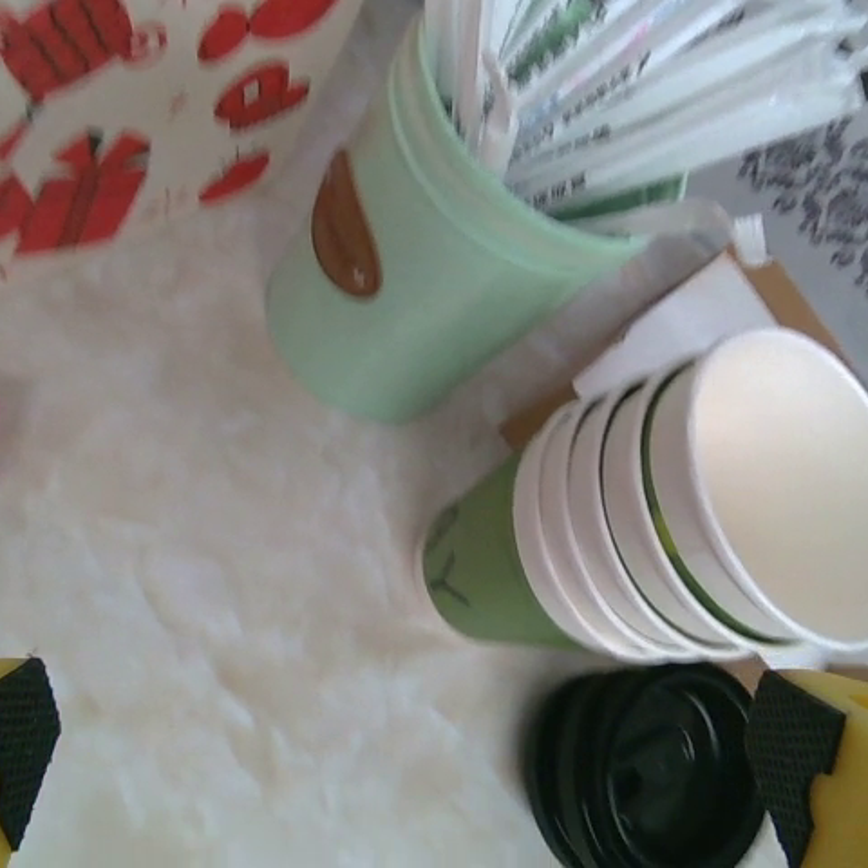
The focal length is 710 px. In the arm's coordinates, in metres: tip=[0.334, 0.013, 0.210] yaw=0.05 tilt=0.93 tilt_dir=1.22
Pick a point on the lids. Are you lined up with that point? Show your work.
Lids: pixel (653, 769)
Going straight down, the gripper lands at: (146, 711)
Error right in the image ≈ 0.202 m
Error up in the image ≈ -0.022 m
Image right, in the arm's axes = (cos(yaw), sin(yaw)) = (cos(0.05), sin(0.05)) = (0.999, 0.050)
Image up, in the arm's axes = (-sin(yaw), cos(yaw)) = (-0.050, 0.999)
Move = error right × image right + error up × image up = 0.202 × (0.999, 0.050) + (-0.022) × (-0.050, 0.999) = (0.203, -0.012) m
Goal = tip + move = (0.334, 0.013) + (0.203, -0.012) = (0.537, 0.001) m
Length of the move = √(0.203² + (-0.012)²) = 0.203 m
Lined up (within 0.02 m)? 0.203 ≥ 0.02, so no
